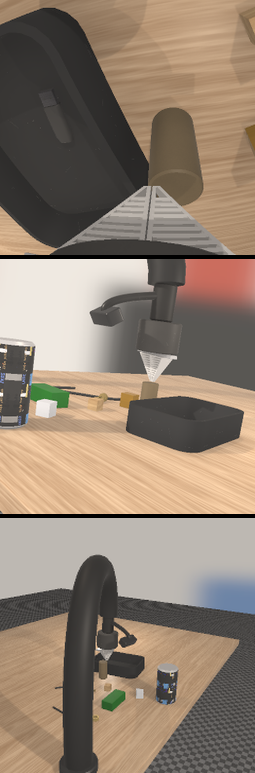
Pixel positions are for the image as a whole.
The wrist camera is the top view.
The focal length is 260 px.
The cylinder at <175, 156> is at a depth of 13.9 cm.
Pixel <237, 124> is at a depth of 18.6 cm.
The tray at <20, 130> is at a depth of 21.3 cm.
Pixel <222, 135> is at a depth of 19.4 cm.
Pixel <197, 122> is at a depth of 19.0 cm.
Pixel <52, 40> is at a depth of 12.3 cm.
